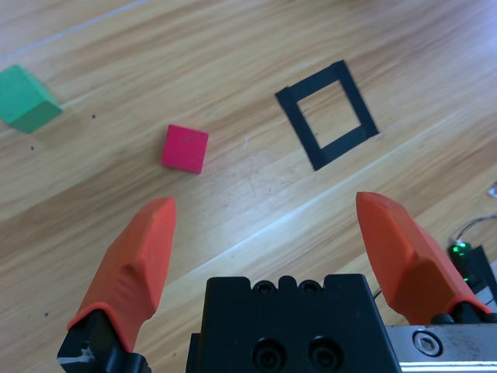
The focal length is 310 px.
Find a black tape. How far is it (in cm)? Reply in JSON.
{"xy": [289, 96], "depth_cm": 36.1}
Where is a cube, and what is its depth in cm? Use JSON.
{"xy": [185, 145], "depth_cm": 29.6}
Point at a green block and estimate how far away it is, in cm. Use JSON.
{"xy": [28, 106], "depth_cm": 26.9}
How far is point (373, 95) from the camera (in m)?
0.383
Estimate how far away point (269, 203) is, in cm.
35.4
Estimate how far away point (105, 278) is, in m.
0.088
